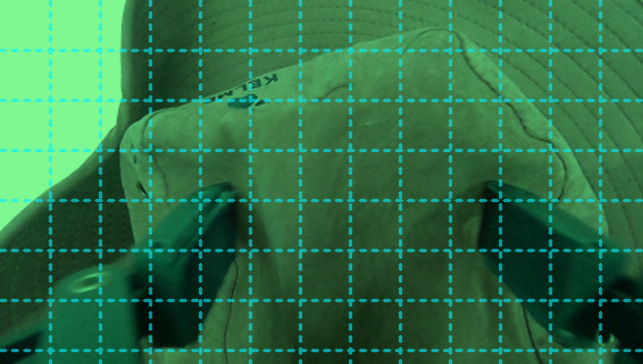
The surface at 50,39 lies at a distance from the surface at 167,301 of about twenty-three centimetres.
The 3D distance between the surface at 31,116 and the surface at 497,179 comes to twenty-six centimetres.
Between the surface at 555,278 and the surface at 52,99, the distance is twenty-seven centimetres.
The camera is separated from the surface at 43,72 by twenty-one centimetres.
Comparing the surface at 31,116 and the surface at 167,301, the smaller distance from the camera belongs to the surface at 167,301.
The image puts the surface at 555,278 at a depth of seven centimetres.
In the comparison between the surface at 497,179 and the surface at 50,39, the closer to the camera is the surface at 497,179.
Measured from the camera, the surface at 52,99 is twenty-one centimetres away.
